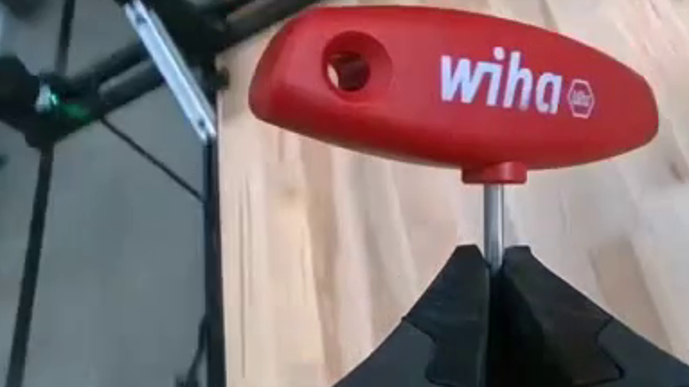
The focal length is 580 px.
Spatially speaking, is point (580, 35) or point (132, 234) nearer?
point (580, 35)

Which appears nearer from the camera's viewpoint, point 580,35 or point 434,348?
point 434,348

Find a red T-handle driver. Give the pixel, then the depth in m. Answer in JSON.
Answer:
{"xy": [456, 83], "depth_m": 0.083}

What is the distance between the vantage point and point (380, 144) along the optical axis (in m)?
0.084

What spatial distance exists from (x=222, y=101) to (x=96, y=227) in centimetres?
145.8

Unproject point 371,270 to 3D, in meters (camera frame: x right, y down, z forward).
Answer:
(0.024, 0.063, 0.485)

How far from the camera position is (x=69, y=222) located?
2.046 metres

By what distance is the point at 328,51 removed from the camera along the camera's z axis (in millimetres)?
79

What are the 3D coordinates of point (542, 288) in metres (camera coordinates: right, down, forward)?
(0.029, 0.014, 0.082)

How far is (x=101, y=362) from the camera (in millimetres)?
1714

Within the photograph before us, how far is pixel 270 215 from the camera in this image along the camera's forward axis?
1.854 ft

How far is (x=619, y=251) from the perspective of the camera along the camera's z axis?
383 mm

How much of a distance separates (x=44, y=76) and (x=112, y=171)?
1.305m

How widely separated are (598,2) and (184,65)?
16.66 inches

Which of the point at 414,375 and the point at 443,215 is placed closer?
the point at 414,375

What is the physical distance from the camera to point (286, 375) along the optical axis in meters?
0.491

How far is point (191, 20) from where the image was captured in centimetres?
66.2

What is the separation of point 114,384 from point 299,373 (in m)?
1.347
